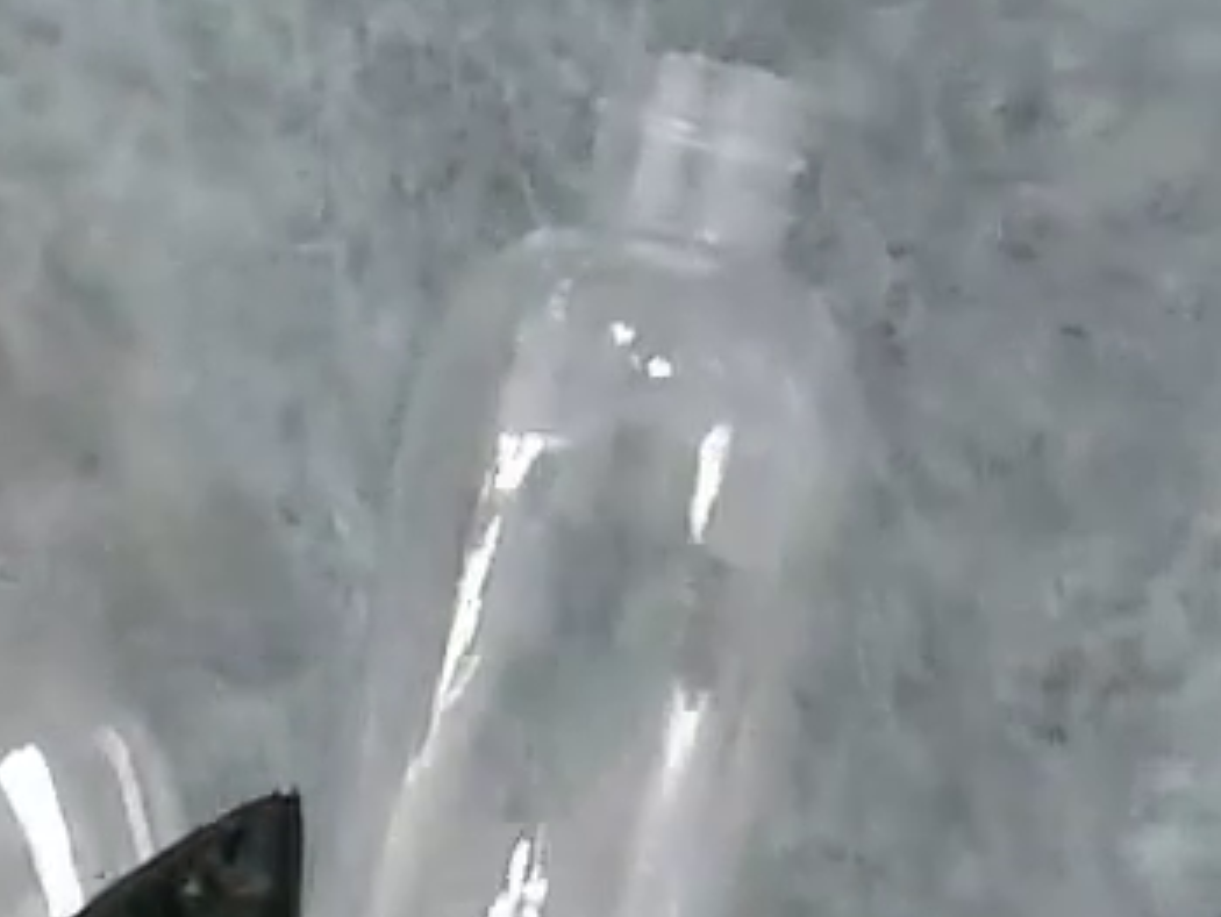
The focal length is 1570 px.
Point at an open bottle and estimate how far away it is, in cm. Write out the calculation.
Pixel: (580, 706)
Endpoints: (376, 629), (781, 721)
Apparent span = sqrt((781 - 376)^2 + (721 - 629)^2) = 415 px
Real span: about 4.7 cm
Distance = focal length * real span / apparent span = 1570 * 4.7 / 415 = 17.8 cm
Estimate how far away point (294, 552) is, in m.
0.175
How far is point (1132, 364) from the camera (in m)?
0.168
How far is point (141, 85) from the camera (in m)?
0.163
